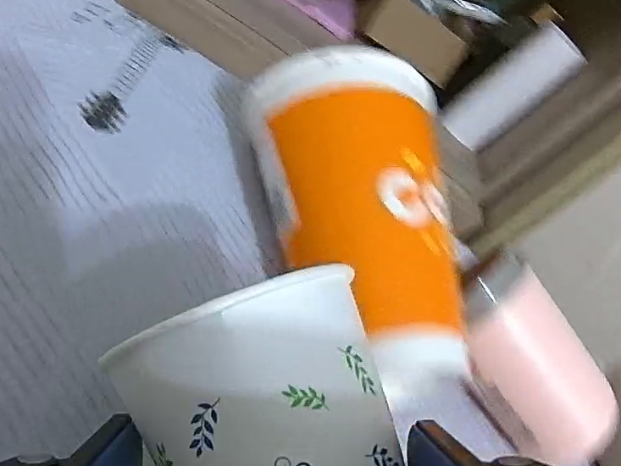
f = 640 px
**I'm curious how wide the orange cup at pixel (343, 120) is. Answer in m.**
0.067

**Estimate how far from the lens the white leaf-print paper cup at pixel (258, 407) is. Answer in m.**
0.129

